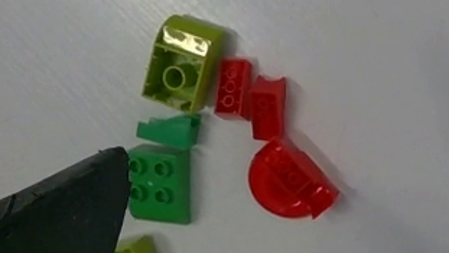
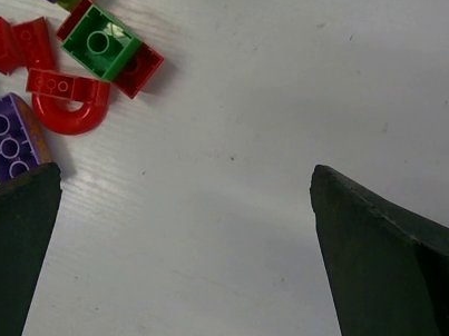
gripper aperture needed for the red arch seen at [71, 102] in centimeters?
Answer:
5 centimeters
